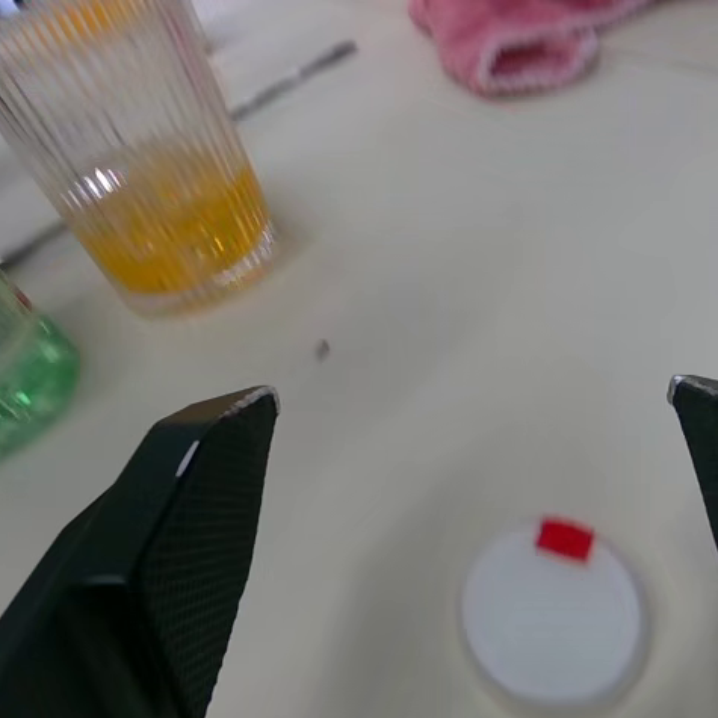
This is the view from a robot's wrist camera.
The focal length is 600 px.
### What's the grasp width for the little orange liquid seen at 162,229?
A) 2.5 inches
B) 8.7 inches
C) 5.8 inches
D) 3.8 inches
A

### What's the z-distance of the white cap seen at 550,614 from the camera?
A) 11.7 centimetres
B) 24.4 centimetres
A

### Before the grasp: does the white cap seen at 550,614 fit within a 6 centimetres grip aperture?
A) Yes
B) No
A

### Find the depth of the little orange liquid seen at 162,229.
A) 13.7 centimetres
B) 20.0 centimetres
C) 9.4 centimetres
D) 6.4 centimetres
B

